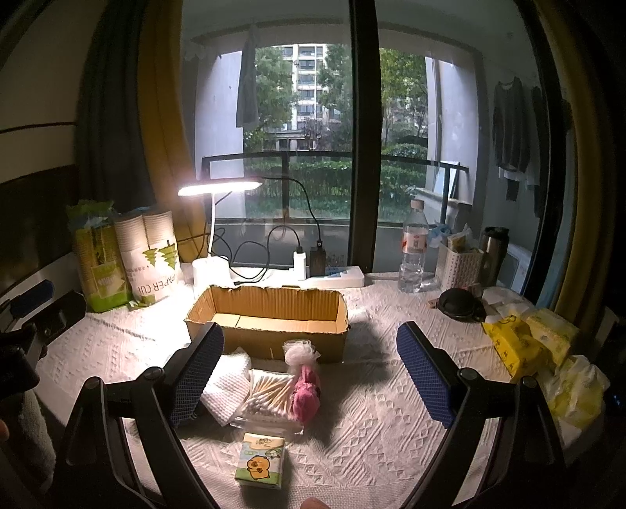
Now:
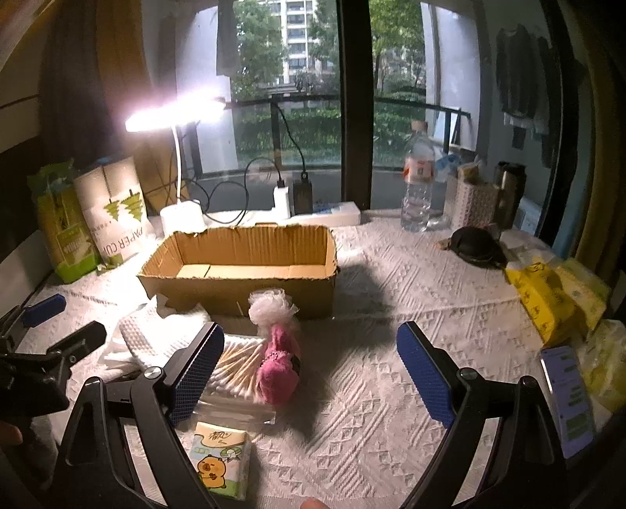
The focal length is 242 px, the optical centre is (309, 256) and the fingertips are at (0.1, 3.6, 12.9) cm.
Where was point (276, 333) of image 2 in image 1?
[305, 370]
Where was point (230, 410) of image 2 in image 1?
[268, 425]
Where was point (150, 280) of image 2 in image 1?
[197, 324]
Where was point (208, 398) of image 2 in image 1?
[252, 416]
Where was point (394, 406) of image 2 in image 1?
[388, 423]
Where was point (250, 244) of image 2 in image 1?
[276, 302]
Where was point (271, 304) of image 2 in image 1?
[302, 350]
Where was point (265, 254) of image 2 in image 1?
[289, 310]
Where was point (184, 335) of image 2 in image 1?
[231, 370]
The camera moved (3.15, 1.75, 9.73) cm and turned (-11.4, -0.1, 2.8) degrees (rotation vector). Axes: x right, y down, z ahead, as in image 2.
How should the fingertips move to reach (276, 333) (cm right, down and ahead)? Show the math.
In image 1: (305, 370)
Lens distortion: small
Without the rotation = (305, 370) rotated by (11.4, 0.1, -2.8) degrees = (310, 316)
Shift in x = 310 − 276 = 34 px
Pixels from centre = 310 − 309 = 1 px
Depth = (focal length × move right − pixels from centre × move ahead) ÷ shift = (242 × 3.15 − 1 × 9.73) ÷ 34 = (762.3 − 9.73) ÷ 34 = 752.57 ÷ 34 = 22.1 cm
Right of the camera ≈ -3.2 cm
Down from the camera ≈ 7.3 cm
From the fingertips = (right, down, depth) − fingertips = (-3.2, 7.3, 22.1) − (0.1, 3.6, 12.9) = (-3.3, 3.7, 9.2) cm
Between the fingers? no
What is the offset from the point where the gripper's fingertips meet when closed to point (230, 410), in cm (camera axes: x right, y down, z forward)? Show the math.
In image 1: (268, 425)
Lens distortion: too large to triangulate
Depth ≈ 17.8 cm
Right of the camera ≈ -7.2 cm
Down from the camera ≈ 14.0 cm
From the fingertips = (right, down, depth) − fingertips = (-7.2, 14.0, 17.8) − (0.1, 3.6, 12.9) = (-7.3, 10.4, 4.9) cm
Between the fingers? no
